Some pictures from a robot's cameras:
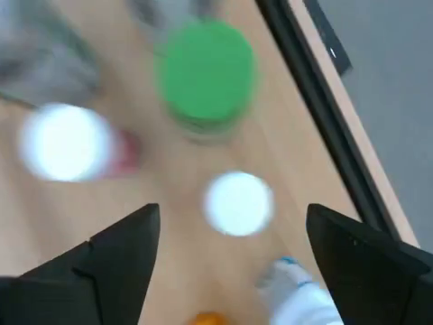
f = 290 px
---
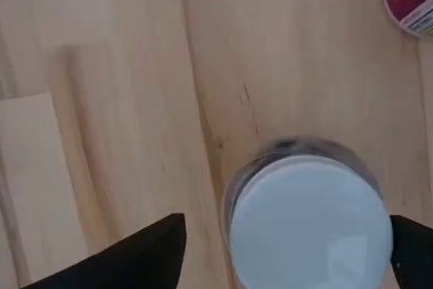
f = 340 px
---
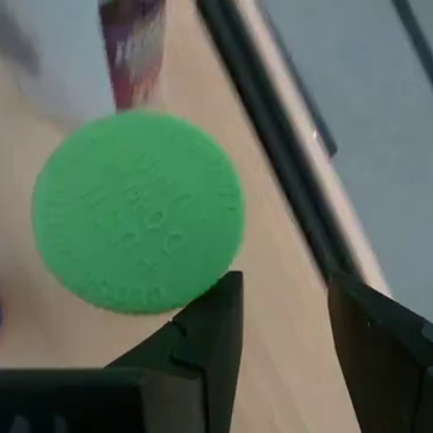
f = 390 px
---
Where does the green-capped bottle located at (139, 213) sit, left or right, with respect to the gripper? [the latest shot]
left
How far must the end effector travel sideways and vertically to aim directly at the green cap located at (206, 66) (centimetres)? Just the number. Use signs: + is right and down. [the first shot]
-1.2, -5.1
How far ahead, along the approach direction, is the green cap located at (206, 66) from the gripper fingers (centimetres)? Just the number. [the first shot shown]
3.3
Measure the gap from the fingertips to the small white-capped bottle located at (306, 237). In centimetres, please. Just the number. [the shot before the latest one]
1.2
